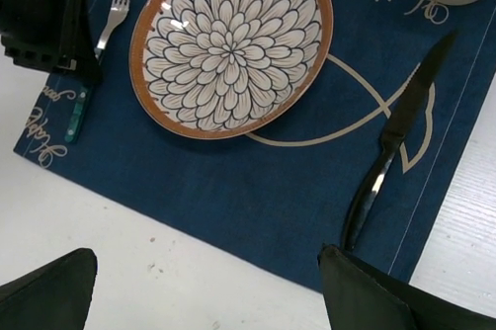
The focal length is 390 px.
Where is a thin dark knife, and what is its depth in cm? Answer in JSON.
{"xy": [401, 120], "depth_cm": 33.7}
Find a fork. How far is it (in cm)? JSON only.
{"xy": [121, 3], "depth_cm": 46.2}
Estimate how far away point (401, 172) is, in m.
0.332
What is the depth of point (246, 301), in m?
0.361
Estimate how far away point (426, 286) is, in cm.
31.4
